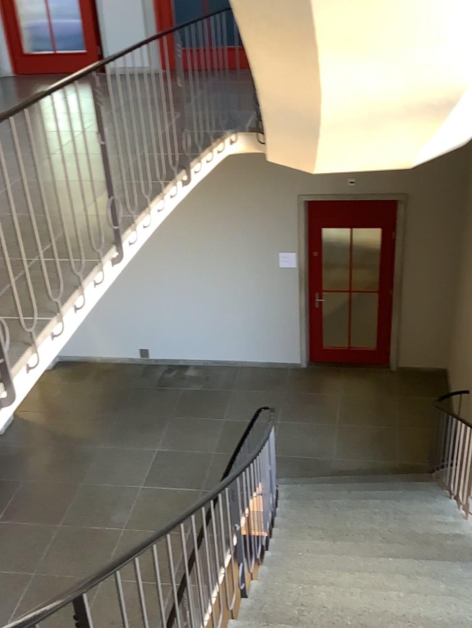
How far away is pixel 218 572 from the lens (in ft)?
12.2

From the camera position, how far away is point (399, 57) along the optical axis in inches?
136

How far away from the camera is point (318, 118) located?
14.7 ft

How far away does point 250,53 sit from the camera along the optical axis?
12.4ft

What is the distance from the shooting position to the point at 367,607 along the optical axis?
4.13 meters

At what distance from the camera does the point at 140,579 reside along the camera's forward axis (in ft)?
8.71

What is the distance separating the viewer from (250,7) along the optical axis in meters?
3.22

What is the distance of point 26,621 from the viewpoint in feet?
5.97

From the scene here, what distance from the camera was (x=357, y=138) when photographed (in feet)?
16.2
